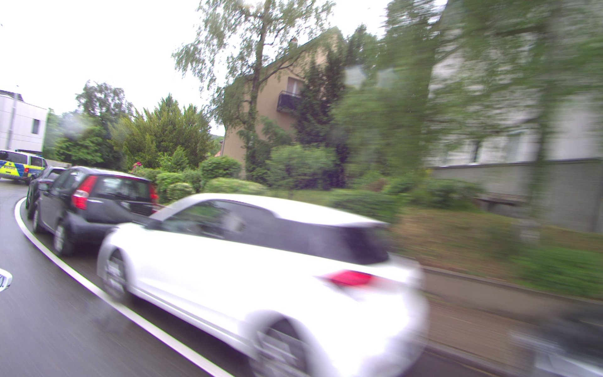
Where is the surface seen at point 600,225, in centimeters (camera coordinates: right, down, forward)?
(750, 69, 782)

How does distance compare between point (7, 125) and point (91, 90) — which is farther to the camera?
point (91, 90)

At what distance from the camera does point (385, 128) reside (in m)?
5.79

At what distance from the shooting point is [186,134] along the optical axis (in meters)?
25.2

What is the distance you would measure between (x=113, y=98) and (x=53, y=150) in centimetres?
1533

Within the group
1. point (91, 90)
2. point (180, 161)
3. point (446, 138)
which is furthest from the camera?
point (91, 90)

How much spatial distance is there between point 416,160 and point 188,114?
950 inches

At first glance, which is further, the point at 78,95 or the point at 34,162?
the point at 78,95

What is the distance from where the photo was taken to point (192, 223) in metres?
3.48

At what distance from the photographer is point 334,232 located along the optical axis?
2470mm

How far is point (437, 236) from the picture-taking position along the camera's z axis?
22.4 feet

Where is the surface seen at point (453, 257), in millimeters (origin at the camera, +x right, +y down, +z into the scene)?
(2824, 1094, 5829)

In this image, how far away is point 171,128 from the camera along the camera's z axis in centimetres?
2523

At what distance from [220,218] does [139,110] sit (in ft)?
85.1

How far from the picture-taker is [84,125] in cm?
4743

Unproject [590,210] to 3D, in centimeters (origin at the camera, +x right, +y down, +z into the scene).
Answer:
(733, 33, 789)

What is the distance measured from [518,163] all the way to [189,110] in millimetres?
24840

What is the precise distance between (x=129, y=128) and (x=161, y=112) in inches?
135

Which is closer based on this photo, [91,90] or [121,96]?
[91,90]

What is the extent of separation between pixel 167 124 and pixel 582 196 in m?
26.3

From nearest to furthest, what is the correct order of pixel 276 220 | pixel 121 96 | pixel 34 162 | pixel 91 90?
1. pixel 276 220
2. pixel 34 162
3. pixel 91 90
4. pixel 121 96

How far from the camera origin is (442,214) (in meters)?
8.16

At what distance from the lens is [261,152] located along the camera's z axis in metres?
17.9
